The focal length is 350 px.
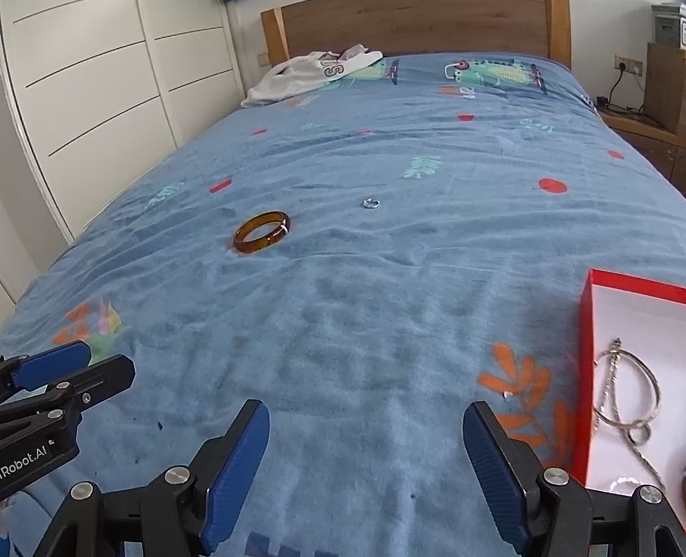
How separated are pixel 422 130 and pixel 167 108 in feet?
4.323

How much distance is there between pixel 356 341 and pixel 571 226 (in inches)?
11.31

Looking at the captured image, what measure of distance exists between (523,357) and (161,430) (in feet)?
0.973

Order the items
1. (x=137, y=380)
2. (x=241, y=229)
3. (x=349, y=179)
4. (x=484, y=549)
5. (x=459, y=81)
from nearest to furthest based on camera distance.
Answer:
(x=484, y=549)
(x=137, y=380)
(x=241, y=229)
(x=349, y=179)
(x=459, y=81)

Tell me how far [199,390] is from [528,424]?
0.842ft

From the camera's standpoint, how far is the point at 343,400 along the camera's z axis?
23.5 centimetres

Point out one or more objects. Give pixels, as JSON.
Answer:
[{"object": "silver necklace", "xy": [635, 399]}]

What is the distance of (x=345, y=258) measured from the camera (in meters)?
0.359

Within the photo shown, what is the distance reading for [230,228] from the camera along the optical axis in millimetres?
465

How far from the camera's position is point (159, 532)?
0.051 m

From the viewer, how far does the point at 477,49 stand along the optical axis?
1.327m

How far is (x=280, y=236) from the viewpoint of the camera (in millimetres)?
416

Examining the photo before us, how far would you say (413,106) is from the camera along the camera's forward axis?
0.851 metres

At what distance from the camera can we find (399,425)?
0.690 ft

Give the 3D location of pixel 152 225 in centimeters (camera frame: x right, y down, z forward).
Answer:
(-32.1, -9.5, 52.6)

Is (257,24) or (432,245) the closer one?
(432,245)

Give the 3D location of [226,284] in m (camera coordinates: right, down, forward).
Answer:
(-0.128, 0.005, 0.372)

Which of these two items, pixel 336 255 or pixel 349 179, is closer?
pixel 336 255
